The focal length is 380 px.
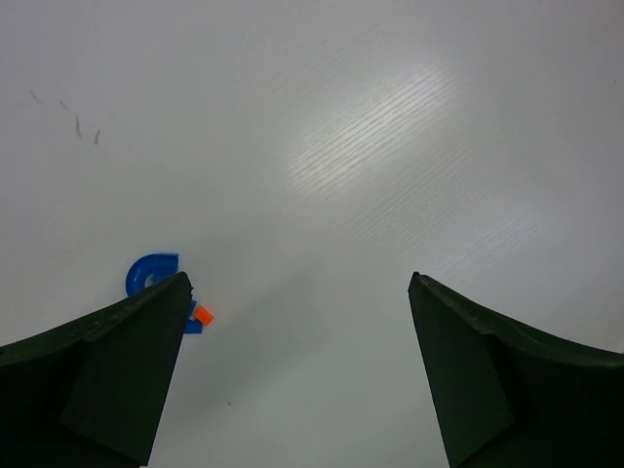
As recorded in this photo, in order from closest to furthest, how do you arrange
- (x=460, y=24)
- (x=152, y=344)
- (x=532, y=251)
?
(x=152, y=344) < (x=460, y=24) < (x=532, y=251)

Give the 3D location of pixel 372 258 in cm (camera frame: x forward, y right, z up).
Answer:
(35.1, 5.2, -2.2)

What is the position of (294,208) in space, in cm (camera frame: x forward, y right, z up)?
(34.0, -1.8, 2.3)

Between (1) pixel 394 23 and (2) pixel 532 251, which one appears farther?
(2) pixel 532 251

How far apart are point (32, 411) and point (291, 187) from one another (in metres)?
0.282

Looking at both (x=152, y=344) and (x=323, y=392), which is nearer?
(x=152, y=344)

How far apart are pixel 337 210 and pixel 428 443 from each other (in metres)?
0.244

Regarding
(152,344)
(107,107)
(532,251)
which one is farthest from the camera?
(532,251)

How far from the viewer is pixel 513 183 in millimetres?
360

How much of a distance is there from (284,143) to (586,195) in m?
0.297

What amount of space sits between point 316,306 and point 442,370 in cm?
23.9

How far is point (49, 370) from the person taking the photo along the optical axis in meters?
0.072

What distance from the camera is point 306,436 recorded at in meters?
0.356

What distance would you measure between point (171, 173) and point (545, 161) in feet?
1.136

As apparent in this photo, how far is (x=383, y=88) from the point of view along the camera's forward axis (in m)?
0.341

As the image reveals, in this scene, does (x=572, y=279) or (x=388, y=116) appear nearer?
(x=388, y=116)

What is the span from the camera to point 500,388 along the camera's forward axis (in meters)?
0.077

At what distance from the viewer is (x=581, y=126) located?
1.193 feet

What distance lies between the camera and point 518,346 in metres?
0.075

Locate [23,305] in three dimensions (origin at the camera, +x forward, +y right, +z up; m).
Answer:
(0.322, -0.248, -0.061)

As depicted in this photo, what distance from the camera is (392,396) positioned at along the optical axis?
0.362m

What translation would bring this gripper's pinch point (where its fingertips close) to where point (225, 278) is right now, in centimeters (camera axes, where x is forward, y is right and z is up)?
(18.9, -7.3, -2.0)

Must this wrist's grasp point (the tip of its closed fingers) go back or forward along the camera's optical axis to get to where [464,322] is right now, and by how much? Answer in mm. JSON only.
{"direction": "back", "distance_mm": 54}

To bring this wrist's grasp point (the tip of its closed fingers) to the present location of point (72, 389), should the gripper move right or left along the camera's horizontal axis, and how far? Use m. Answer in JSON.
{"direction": "left", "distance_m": 0.044}

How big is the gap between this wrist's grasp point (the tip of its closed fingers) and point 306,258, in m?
0.195

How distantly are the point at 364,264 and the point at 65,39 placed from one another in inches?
12.38

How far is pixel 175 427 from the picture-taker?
343 millimetres
